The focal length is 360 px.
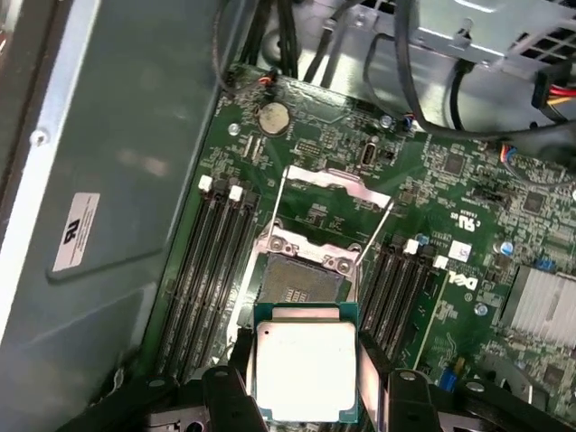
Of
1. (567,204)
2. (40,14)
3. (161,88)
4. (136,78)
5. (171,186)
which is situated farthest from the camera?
(567,204)

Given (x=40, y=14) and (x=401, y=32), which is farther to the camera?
(x=401, y=32)

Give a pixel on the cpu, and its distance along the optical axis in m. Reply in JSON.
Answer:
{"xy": [305, 368], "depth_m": 0.147}

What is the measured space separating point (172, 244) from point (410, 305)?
16.7 cm

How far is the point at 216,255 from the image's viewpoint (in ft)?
0.79

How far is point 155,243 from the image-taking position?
0.720 feet

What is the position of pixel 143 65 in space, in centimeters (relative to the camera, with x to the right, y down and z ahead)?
(-5.9, -6.1, 14.6)

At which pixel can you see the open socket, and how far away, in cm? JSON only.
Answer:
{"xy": [301, 285], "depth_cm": 24.1}

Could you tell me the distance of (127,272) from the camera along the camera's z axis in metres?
0.19

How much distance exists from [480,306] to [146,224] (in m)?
0.22

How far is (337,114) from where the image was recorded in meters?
0.24

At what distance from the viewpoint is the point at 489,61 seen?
166 millimetres

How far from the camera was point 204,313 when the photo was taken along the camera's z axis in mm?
246

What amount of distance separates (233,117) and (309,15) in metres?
0.10

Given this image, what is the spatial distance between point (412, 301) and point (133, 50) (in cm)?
21.3

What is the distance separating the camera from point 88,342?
0.18m

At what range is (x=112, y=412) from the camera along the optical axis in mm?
87

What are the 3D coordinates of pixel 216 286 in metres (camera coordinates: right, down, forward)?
(-0.049, 0.049, 0.246)

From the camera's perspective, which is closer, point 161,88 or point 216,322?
point 161,88
